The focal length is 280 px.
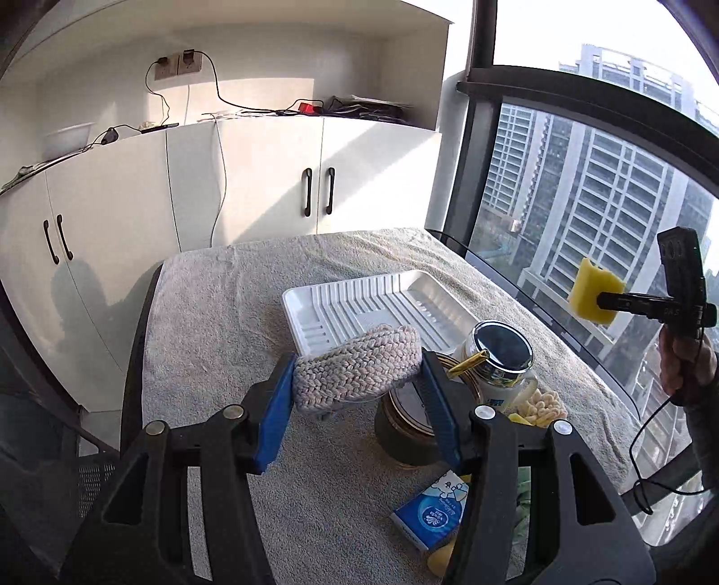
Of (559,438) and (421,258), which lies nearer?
(559,438)

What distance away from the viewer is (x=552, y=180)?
677mm

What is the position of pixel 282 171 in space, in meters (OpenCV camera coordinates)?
(-0.183, -0.286, 0.623)

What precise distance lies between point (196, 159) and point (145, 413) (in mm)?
535

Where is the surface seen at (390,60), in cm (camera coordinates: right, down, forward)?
(13.0, -89.3, 81.8)

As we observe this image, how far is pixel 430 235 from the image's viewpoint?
74.7 cm

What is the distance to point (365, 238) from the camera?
679 mm

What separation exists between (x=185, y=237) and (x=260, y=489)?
2.005ft

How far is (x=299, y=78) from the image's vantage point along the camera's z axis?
0.805 metres

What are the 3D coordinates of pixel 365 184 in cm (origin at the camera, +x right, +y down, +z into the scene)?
(2.3, -29.0, 74.0)

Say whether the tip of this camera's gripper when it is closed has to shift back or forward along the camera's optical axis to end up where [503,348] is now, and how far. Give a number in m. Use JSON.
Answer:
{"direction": "forward", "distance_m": 0.106}

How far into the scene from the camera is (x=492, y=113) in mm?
708

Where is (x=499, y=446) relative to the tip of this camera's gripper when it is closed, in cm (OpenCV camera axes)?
(3.9, 0.8, -7.2)

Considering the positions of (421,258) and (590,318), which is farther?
(421,258)

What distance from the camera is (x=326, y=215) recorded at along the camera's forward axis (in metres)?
0.745

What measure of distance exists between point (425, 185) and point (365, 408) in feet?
2.396

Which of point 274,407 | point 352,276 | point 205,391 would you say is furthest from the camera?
point 352,276

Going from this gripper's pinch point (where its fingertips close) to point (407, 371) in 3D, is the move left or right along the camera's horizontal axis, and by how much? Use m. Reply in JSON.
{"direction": "right", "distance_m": 0.020}

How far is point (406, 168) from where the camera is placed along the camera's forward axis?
2.495 ft

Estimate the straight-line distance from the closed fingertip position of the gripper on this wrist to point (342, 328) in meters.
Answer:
0.280

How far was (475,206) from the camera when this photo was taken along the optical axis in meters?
0.866

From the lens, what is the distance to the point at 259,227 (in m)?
0.680

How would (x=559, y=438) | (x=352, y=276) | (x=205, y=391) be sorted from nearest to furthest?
(x=559, y=438) < (x=205, y=391) < (x=352, y=276)

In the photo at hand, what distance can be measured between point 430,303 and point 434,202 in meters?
0.522

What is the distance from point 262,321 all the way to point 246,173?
39.0 centimetres

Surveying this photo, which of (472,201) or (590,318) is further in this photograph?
(472,201)

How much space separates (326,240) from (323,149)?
0.775 ft
